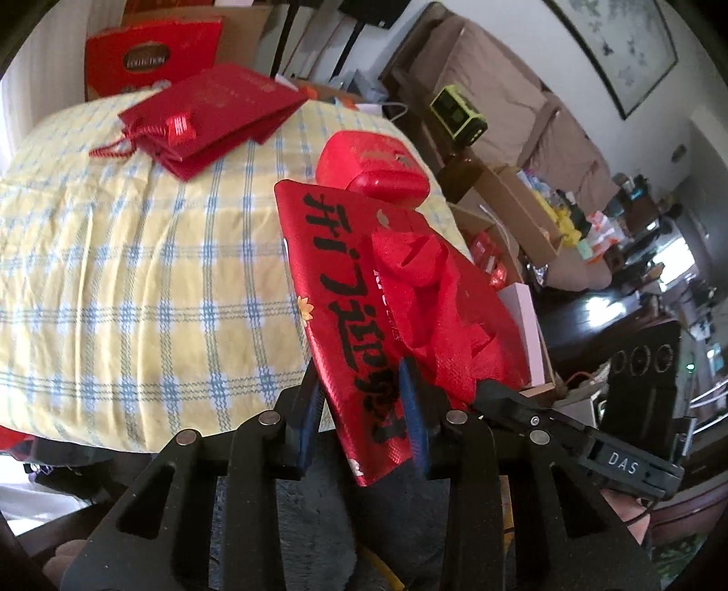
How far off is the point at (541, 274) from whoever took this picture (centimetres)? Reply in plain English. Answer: The range from the camera to the point at (541, 274) is 85.3 centimetres.
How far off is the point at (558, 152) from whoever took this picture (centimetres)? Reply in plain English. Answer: The range from the camera to the point at (558, 152) is 100.8 centimetres.
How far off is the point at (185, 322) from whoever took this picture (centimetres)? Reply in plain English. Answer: The range from the camera to the point at (185, 322) is 14.7 centimetres.
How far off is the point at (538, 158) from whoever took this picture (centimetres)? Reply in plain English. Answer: The range from the camera to the point at (538, 158) is 102.4 centimetres.
